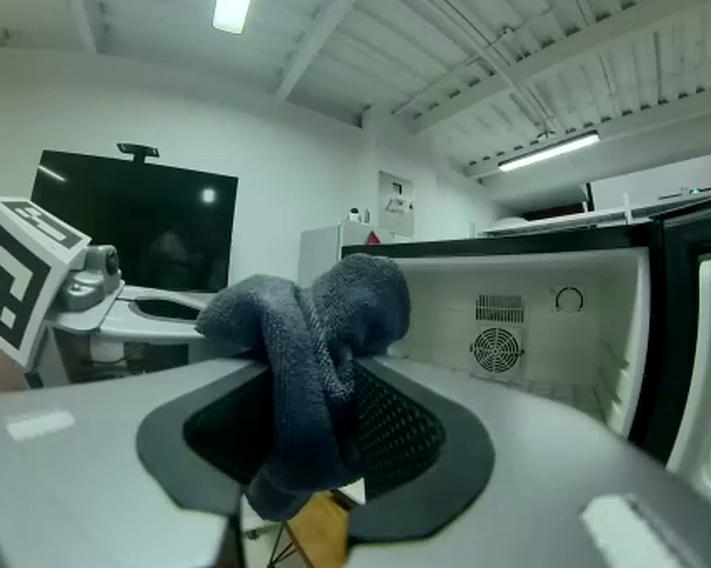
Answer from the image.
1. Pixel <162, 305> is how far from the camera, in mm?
170 millimeters
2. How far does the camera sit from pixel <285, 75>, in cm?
158.8 centimeters
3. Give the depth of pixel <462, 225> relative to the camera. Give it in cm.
336.5 centimeters
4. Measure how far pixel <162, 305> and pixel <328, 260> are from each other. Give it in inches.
59.7 inches
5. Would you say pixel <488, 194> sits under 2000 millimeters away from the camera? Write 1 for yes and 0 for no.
0
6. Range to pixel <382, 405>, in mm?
88 millimeters
